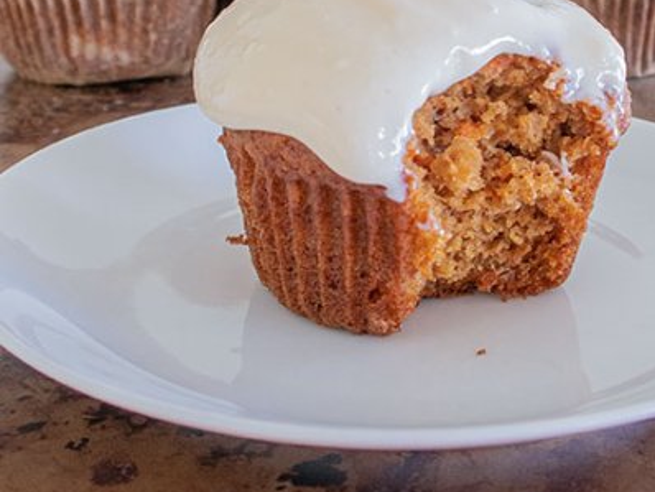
For the spot at (644,46) and the brown muffin at (446,214), whose distance to the camera is larger?
Answer: The spot at (644,46).
Where along the depth axis is the frosted muffin at (408,130), counting from the camera? Report lengths in cm.
Answer: 33.0 centimeters.
Using depth, how far is the white cream cheese frosting at (385,50) from the frosted muffin at (408,130)? Report lengths in cm.
Answer: 1.4 centimeters.
